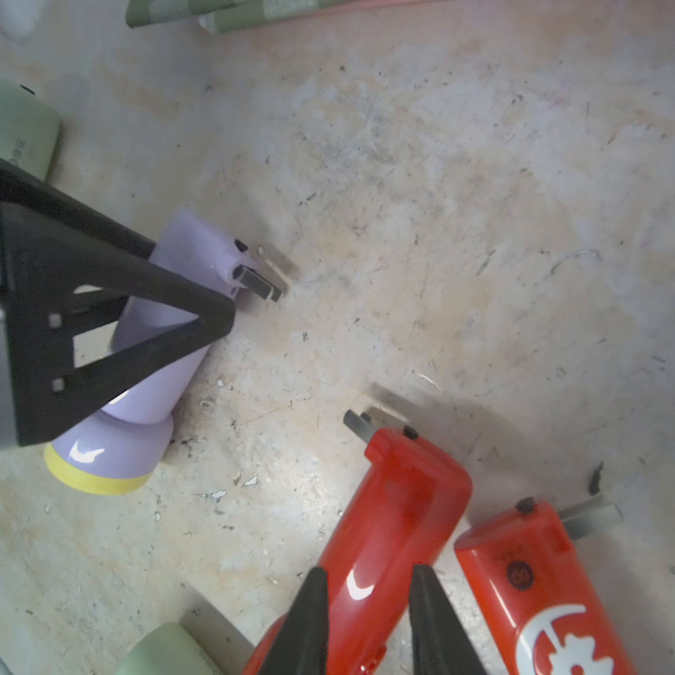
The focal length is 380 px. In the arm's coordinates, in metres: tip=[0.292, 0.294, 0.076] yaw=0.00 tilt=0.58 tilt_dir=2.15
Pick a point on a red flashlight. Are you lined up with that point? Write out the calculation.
Red flashlight: at (406, 496)
Going straight down, the gripper lands at: (406, 527)
Offset right in the picture: about -0.001 m
Offset up in the picture: about 0.009 m
Picture right, in the arm's axes = (cos(yaw), sin(yaw)) = (cos(0.00), sin(0.00)) = (1.000, 0.000)
Picture up, in the arm's axes = (-sin(yaw), cos(yaw)) = (0.000, 1.000)
Move = offset right * picture right + offset up * picture up = -0.001 * (1.000, 0.000) + 0.009 * (0.000, 1.000) = (-0.001, 0.009) m
Target = tip + move = (0.292, 0.294) + (-0.001, 0.009) = (0.291, 0.303) m
Length of the move = sqrt((-0.001)^2 + 0.009^2) = 0.009 m
Lined up (within 0.02 m)? 0.009 < 0.02, so yes
